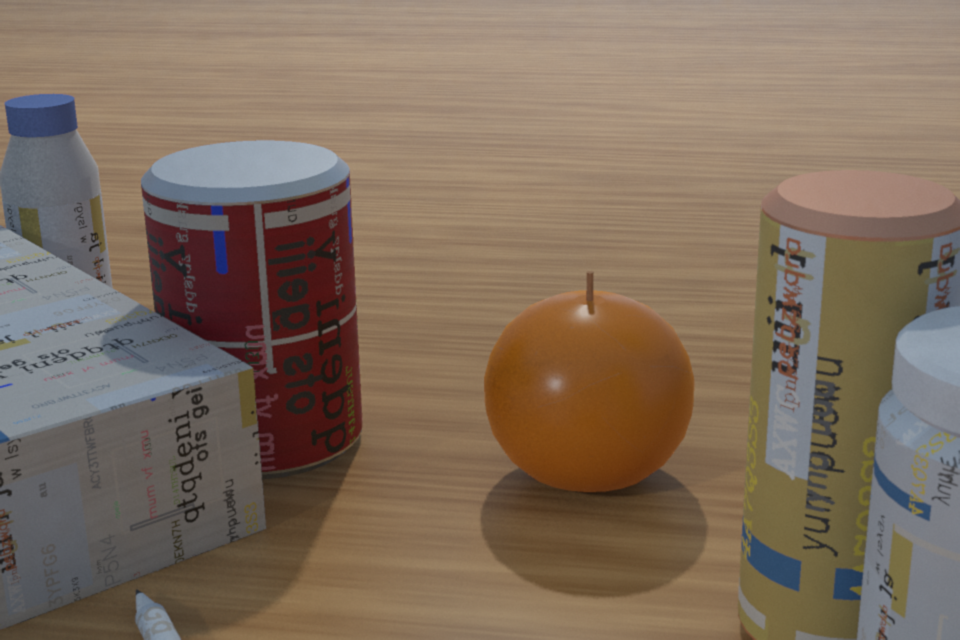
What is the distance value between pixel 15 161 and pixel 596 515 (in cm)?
31.3

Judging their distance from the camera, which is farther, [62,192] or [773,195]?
[62,192]

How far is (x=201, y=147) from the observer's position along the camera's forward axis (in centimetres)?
52.4

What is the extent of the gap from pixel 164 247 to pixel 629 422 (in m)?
0.171

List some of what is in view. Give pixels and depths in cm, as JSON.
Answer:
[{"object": "can", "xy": [265, 283], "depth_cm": 48.0}]

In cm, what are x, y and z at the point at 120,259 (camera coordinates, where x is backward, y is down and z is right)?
(-75.1, -3.2, -19.3)

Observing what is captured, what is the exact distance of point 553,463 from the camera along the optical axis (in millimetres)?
471

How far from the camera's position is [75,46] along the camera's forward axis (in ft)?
4.495

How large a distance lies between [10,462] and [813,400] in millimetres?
229

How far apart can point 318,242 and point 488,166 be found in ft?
1.454

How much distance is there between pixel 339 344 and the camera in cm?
50.7

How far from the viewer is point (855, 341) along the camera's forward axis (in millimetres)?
355

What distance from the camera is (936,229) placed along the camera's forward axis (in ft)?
1.139

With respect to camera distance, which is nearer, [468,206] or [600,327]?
[600,327]

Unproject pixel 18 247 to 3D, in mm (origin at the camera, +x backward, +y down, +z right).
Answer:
(-575, -30, -189)

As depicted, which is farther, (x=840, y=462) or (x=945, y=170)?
(x=945, y=170)

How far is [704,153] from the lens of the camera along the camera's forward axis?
942 millimetres

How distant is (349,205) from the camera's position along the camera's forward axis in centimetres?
50.4
